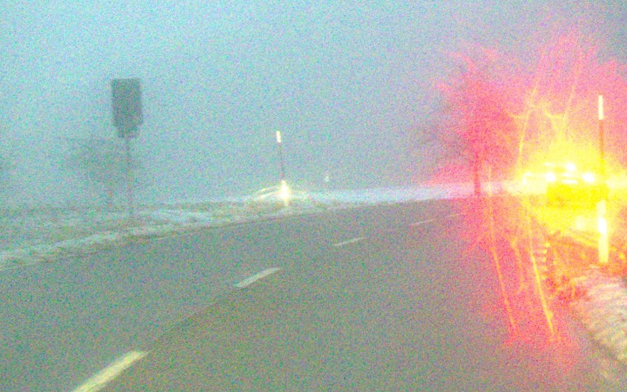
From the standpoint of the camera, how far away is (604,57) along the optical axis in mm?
26067

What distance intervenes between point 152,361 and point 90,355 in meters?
0.92

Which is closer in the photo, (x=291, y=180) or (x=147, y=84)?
(x=147, y=84)

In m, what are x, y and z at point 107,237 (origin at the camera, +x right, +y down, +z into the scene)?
(-3.54, 0.71, 35.14)

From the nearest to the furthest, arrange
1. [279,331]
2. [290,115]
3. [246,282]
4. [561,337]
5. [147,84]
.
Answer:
[561,337] < [279,331] < [246,282] < [147,84] < [290,115]

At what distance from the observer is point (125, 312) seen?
1988 cm

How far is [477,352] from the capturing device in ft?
53.7

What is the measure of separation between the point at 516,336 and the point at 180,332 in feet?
9.58

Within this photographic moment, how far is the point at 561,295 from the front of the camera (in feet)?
76.6

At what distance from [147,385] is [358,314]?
22.4 feet

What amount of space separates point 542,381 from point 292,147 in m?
41.0

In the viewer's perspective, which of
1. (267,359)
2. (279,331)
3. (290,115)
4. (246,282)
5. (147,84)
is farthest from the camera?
(290,115)

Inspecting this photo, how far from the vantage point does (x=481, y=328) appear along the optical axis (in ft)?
59.6

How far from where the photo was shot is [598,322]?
18665 millimetres

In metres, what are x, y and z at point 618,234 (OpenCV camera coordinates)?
(3.90, 0.49, 25.96)

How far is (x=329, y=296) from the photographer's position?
21.8m

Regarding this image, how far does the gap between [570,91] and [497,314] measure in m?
6.53

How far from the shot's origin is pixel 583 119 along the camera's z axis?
85.2 feet

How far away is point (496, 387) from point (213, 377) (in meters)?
1.98

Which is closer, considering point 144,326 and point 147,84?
point 144,326

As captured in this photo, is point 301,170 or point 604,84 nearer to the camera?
point 604,84

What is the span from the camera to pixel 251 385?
45.5 feet

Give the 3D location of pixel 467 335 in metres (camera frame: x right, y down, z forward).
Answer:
(1.35, 1.22, 17.92)
